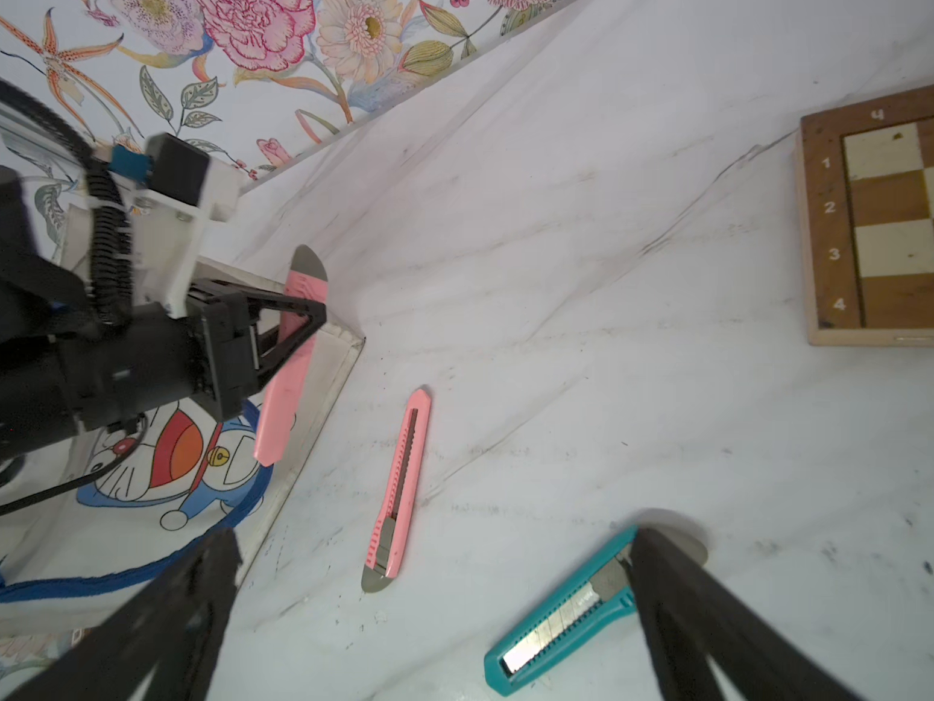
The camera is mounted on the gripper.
Question: tell me up or down in the wrist image to point at the blue handle near <619, 606>
Options: down | up
Answer: down

Question: Moving forward 6 cm along where it's aimed, does the hand stay short of the blue handle near <619, 606>?
Options: No | Yes
Answer: Yes

Question: Say whether the arm needs to shift left or right to align with the blue handle near <619, 606>.
Options: left | right
Answer: right

